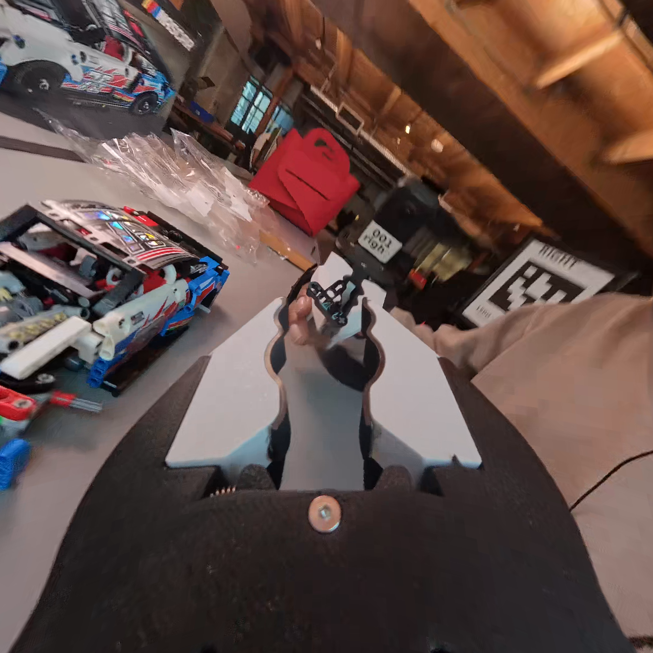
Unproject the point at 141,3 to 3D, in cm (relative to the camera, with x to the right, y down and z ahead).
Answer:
(-27.6, -48.3, 40.9)

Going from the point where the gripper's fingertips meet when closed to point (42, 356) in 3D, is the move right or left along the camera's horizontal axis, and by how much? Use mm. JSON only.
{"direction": "left", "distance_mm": 136}

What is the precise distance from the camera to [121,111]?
479mm

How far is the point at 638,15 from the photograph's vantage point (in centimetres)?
186.9

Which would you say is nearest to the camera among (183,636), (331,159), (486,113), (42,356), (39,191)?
(183,636)

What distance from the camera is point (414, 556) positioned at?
45 mm

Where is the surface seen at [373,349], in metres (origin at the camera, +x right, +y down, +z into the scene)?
(0.017, 0.008, 0.100)

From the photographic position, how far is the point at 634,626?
0.502 feet

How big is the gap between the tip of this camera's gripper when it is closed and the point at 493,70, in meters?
4.483

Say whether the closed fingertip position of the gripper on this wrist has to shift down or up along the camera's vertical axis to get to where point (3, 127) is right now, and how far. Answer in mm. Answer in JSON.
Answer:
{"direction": "up", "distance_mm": 239}

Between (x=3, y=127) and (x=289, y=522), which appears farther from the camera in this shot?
(x=3, y=127)

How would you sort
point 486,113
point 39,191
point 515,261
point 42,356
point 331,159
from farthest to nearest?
point 486,113 > point 331,159 > point 515,261 > point 39,191 > point 42,356

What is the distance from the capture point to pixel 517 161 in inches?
147.10

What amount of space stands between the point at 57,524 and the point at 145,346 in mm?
115

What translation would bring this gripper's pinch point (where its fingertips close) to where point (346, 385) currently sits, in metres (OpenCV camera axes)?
(0.026, 0.095, 0.217)

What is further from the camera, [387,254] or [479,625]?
[387,254]

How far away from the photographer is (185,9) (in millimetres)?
4709

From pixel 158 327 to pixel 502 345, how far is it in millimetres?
417

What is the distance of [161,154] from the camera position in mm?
502

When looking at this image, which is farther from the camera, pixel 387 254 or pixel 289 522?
pixel 387 254

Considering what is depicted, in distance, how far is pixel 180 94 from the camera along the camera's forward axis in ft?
8.324

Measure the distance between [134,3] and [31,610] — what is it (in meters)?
0.678

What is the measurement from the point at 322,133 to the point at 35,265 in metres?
0.980

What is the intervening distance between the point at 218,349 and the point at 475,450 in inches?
3.26

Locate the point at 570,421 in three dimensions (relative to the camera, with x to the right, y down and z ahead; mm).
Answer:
(214, 83, 240)

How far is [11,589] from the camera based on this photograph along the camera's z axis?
100mm

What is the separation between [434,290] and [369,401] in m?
1.482
